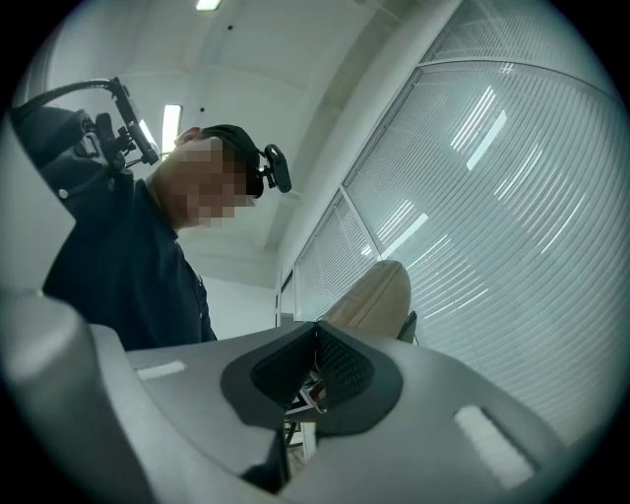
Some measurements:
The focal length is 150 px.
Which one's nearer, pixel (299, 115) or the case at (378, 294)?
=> The case at (378, 294) is closer to the camera.
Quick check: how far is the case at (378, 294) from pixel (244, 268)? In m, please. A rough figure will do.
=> roughly 2.7m
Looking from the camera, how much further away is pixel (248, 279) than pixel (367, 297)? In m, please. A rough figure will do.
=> 2.3m.
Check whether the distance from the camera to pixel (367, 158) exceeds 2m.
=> No.
